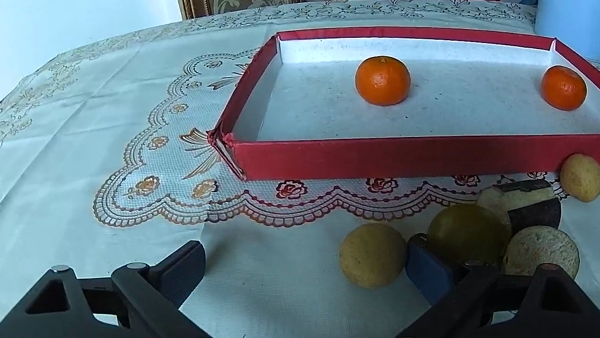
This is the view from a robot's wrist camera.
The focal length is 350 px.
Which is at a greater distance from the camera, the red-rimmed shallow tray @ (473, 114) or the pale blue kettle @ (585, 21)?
The pale blue kettle
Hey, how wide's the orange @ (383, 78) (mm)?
Approximately 43mm
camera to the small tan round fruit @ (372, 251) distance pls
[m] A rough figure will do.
Approximately 0.14m
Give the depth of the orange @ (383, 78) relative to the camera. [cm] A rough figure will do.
Approximately 25cm
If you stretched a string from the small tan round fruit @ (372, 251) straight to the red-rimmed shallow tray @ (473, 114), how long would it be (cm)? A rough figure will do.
Approximately 17cm
